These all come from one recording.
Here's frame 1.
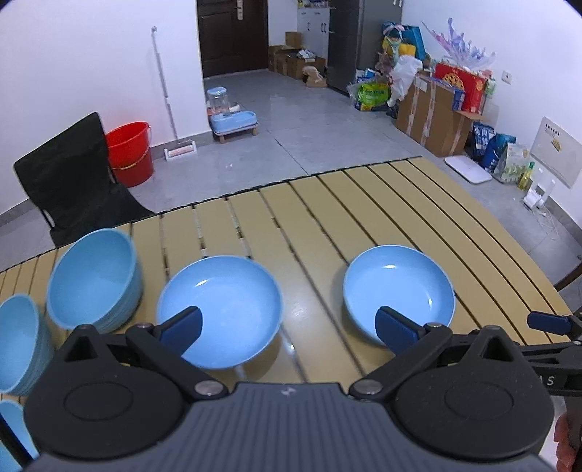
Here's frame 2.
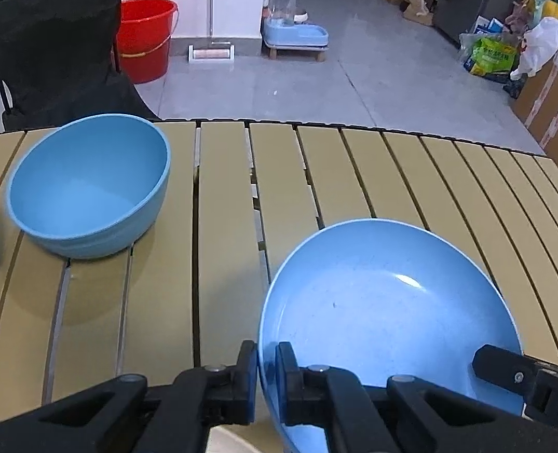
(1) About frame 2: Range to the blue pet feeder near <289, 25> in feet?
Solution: 5.2 feet
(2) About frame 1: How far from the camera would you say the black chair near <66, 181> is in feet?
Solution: 2.2 feet
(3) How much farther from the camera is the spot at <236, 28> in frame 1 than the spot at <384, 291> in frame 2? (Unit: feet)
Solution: 8.2 feet
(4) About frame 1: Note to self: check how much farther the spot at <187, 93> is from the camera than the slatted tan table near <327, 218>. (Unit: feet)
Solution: 3.0 feet
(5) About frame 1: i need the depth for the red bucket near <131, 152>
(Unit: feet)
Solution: 3.9 feet
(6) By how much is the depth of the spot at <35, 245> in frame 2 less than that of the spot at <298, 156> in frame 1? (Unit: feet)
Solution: 3.9 feet
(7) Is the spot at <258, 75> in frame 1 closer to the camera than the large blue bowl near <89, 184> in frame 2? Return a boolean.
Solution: false
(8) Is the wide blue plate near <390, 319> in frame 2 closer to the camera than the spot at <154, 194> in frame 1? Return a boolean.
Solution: true
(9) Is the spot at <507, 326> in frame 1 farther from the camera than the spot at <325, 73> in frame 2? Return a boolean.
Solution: false
